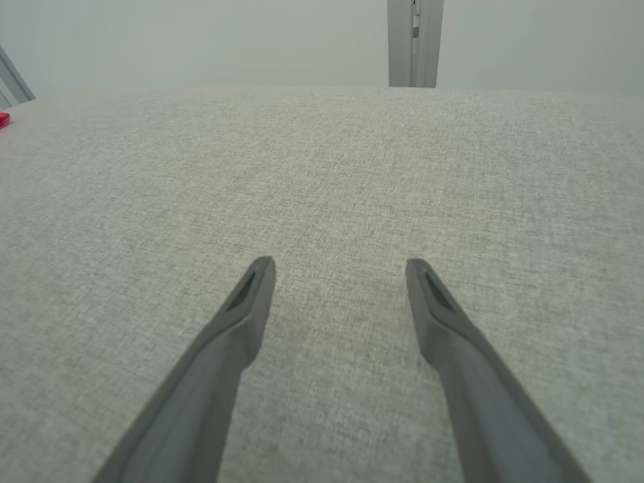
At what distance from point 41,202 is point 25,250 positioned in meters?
0.053

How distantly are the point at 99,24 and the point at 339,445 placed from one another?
0.881 meters

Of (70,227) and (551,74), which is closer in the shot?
(70,227)

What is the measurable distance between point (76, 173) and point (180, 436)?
0.257m

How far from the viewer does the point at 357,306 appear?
0.121m

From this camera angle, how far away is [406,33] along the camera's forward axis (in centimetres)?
48.4

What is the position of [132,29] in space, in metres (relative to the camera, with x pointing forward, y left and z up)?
(0.639, 0.373, 0.417)

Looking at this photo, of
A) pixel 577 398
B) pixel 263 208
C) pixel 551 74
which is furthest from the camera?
pixel 551 74

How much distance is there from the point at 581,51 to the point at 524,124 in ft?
1.199

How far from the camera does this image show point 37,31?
2.365 feet

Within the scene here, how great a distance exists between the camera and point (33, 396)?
0.378 ft

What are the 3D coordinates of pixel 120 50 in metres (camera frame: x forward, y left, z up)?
(0.683, 0.423, 0.400)

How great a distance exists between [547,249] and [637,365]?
0.048 metres

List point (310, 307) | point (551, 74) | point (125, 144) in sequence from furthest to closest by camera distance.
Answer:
point (551, 74) → point (125, 144) → point (310, 307)

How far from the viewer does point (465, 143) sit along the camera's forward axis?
189 millimetres

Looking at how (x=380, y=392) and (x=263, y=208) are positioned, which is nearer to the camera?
(x=380, y=392)

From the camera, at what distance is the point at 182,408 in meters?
0.062

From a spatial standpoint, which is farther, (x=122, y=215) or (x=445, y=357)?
(x=122, y=215)

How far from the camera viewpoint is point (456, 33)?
460 mm

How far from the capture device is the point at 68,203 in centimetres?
21.2

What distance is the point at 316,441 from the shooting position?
0.090 metres

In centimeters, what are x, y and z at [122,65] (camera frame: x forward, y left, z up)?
(70.7, 43.2, 38.1)

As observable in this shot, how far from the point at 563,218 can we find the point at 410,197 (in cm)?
6.5
